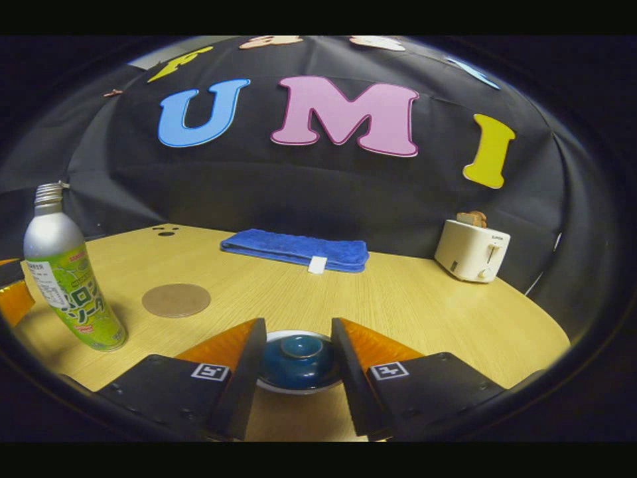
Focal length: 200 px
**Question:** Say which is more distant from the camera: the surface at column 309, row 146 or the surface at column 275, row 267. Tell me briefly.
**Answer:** The surface at column 309, row 146 is farther.

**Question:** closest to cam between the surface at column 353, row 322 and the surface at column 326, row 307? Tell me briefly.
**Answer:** That would be the surface at column 353, row 322.

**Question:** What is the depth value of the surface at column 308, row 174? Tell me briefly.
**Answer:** It's 47.5 cm away.

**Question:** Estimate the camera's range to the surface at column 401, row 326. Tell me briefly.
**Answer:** Roughly 23.3 cm.

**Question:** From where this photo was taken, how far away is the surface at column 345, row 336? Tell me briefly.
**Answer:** 11.3 cm, roughly.

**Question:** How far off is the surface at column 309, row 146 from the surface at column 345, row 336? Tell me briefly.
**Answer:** Straight line: 46.2 cm.

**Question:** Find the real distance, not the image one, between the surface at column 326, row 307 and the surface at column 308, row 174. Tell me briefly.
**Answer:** Straight line: 36.0 cm.

